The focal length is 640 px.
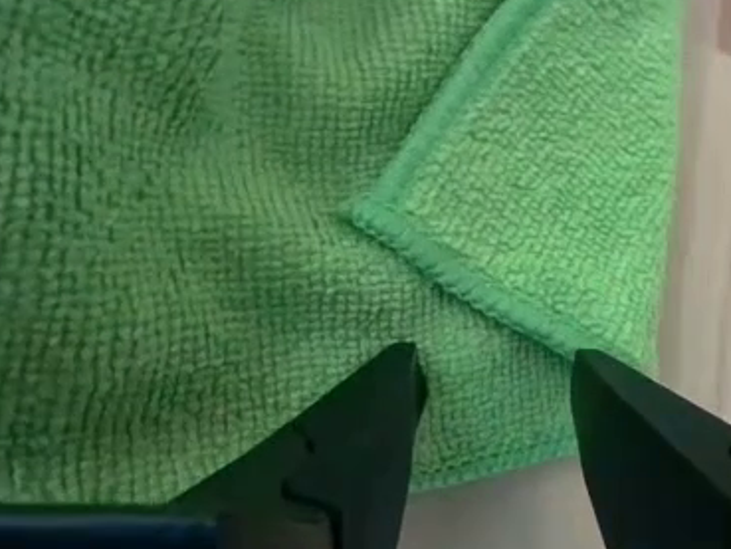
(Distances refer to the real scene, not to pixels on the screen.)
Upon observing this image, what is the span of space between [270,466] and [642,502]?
4.5cm

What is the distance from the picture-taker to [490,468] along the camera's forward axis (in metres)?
0.104

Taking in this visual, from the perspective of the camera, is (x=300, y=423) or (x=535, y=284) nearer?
(x=300, y=423)

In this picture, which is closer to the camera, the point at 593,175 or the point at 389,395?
the point at 389,395

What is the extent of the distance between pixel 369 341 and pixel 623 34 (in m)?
0.073

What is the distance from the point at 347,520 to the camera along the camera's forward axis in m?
0.063

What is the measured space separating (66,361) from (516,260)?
2.67 inches

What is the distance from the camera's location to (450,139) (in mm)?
106

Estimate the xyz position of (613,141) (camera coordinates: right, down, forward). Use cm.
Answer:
(4.6, -2.5, 11.4)

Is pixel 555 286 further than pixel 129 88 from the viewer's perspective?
Yes

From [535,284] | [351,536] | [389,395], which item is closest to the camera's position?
[351,536]

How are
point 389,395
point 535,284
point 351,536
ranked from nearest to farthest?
point 351,536, point 389,395, point 535,284

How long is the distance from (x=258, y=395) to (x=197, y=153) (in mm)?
35

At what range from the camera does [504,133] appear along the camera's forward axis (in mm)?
109

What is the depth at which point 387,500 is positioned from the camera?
0.083 metres

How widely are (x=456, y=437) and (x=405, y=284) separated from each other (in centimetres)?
2.6

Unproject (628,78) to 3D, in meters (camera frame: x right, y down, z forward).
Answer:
(0.049, -0.037, 0.114)

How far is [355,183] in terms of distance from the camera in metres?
0.103

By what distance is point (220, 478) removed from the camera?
0.210ft

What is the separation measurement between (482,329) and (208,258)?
4.5 cm

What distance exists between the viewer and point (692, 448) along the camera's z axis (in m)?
0.067

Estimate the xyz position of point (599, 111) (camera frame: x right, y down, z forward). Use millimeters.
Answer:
(43, -30, 113)

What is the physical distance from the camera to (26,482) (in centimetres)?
8.3
